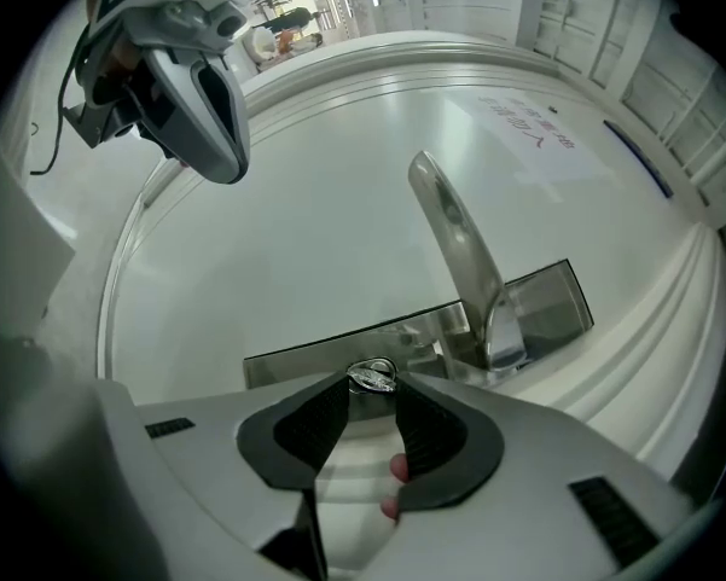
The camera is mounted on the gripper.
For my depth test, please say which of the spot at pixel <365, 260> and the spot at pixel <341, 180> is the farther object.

the spot at pixel <341, 180>

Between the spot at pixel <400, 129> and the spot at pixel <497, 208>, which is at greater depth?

the spot at pixel <400, 129>

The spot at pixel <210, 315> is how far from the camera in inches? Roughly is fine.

around 8 inches

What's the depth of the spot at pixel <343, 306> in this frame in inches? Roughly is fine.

around 6 inches

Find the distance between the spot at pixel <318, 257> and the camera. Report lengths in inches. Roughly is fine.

around 7 inches

